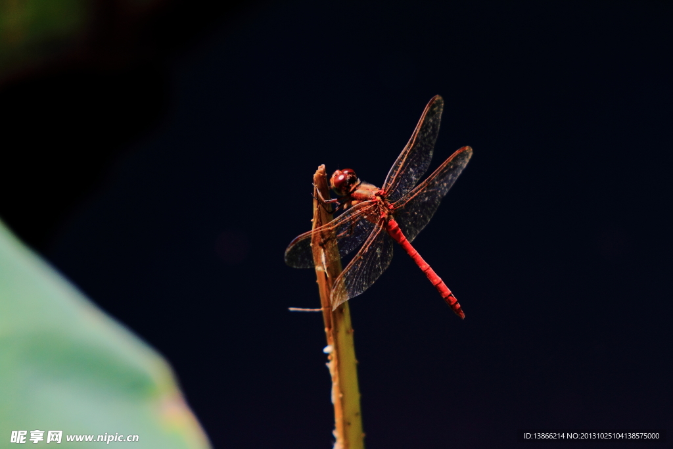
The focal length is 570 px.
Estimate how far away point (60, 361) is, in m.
0.091
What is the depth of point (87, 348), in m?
0.096
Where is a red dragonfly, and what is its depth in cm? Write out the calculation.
Position in the image: (386, 214)
Edge pixels: (330, 301), (443, 101)
Size in pixels = √((443 - 330)² + (301 - 101)²) = 230 px
Real size ≈ 4.2 cm
Depth = focal length × real size / size in pixels = 570 × 4.2 / 230 = 10.4 cm
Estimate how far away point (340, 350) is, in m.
0.079
